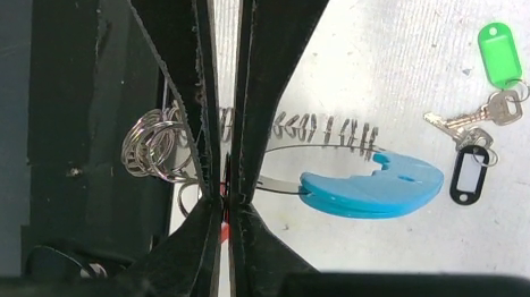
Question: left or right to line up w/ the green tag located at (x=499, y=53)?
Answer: right

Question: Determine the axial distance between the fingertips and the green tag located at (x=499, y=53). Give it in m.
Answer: 0.181 m

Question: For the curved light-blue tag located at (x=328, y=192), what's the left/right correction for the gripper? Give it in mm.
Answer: right: 34 mm

